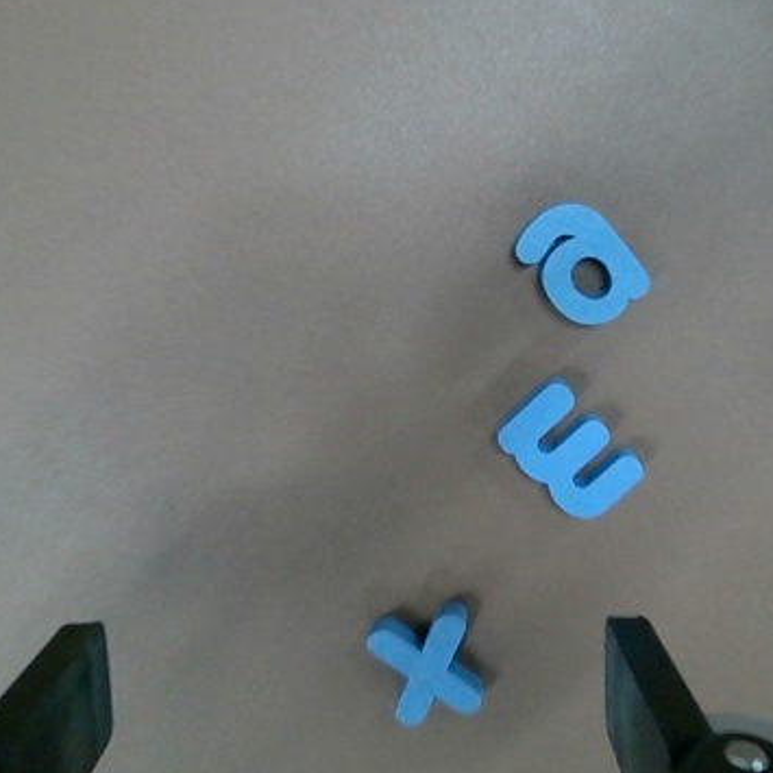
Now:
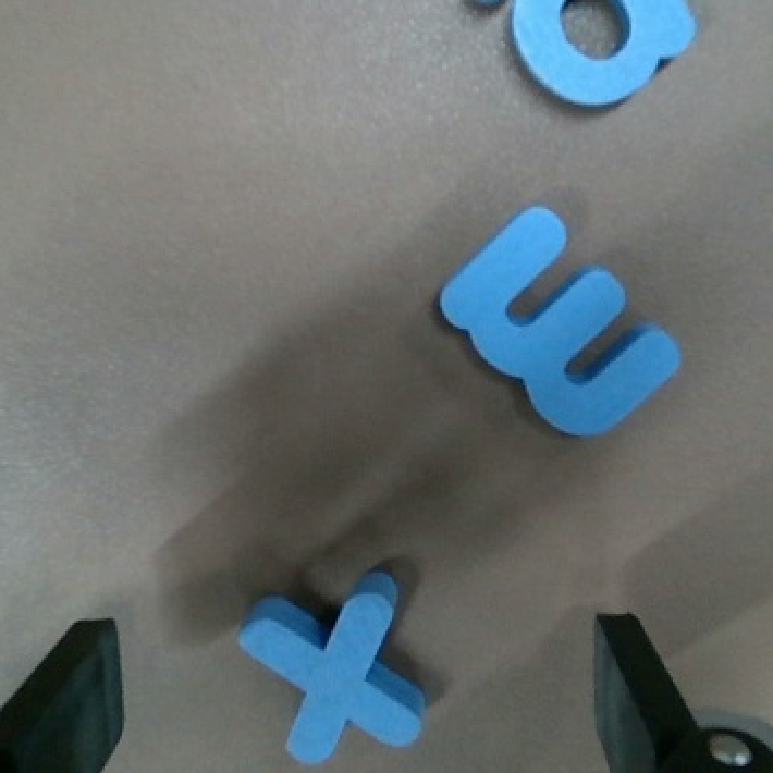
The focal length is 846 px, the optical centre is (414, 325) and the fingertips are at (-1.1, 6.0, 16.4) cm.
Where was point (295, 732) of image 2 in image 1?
[401, 704]
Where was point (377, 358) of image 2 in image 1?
[457, 469]
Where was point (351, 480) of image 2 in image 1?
[437, 543]
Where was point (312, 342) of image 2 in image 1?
[417, 458]
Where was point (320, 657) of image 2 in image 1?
[418, 656]
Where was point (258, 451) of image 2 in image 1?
[379, 525]
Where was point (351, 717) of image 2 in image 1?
[437, 695]
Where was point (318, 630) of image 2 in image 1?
[417, 639]
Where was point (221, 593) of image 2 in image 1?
[351, 613]
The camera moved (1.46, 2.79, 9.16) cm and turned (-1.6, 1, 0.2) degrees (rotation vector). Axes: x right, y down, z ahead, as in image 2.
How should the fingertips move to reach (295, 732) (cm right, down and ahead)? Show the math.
Same point in image 1: (401, 704)
Lens distortion: small
Corrected for the turn = (401, 704) rotated by (1.6, -1, -0.2) degrees = (388, 676)
Shift in x = 388 - 295 = 93 px
Pixels from centre = 388 - 414 = -26 px
Depth = (focal length × move right - pixels from centre × move ahead) / shift = (846 × 1.46 - (-26) × 9.16) / 93 = (1235.16 - (-238.16)) / 93 = 1473.32 / 93 = 15.8 cm
Right of the camera = (x - centre x) × depth / focal length = (295 - 414) × 15.8 / 846 = -2.2 cm
Down from the camera = (y - centre y) × depth / focal length = (732 - 325) × 15.8 / 846 = 7.6 cm
From the fingertips = (right, down, depth) - fingertips = (-2.2, 7.6, 15.8) - (-1.1, 6.0, 16.4) = (-1.1, 1.6, -0.6) cm
Between the fingers? maybe
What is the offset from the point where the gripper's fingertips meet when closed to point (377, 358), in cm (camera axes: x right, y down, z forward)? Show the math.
Same point in image 1: (457, 469)
Lens distortion: small
Corrected for the turn = (457, 469) rotated by (1.6, -1, -0.2) degrees = (443, 445)
Shift in y = 445 - 358 = 87 px
Pixels from centre = 445 - 325 = 120 px
Depth = (focal length × move down - pixels from centre × move ahead) / shift = (846 × 2.79 - 120 × 9.16) / 87 = (2360.34 - 1099.2) / 87 = 1261.14 / 87 = 14.5 cm
Right of the camera = (x - centre x) × depth / focal length = (377 - 414) × 14.5 / 846 = -0.6 cm
Down from the camera = (y - centre y) × depth / focal length = (358 - 325) × 14.5 / 846 = 0.6 cm
From the fingertips = (right, down, depth) - fingertips = (-0.6, 0.6, 14.5) - (-1.1, 6.0, 16.4) = (0.5, -5.4, -1.9) cm
Between the fingers? no
